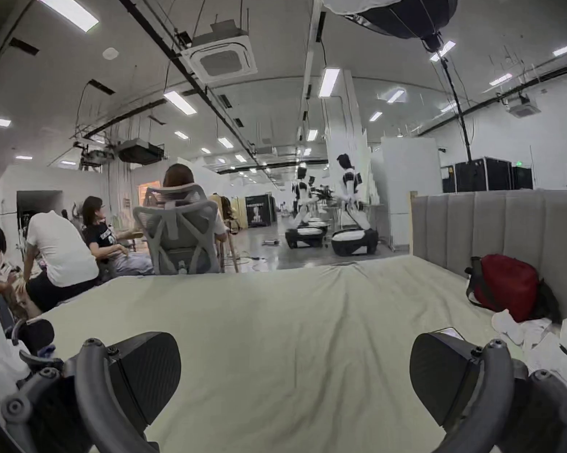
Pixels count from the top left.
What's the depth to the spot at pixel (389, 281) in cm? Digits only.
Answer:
75.2
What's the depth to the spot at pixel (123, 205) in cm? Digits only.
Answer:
577.1
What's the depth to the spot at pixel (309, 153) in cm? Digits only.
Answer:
722.1
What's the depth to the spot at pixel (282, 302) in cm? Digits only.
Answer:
71.6
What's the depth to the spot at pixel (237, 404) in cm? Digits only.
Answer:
28.0
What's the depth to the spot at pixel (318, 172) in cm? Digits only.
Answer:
709.2
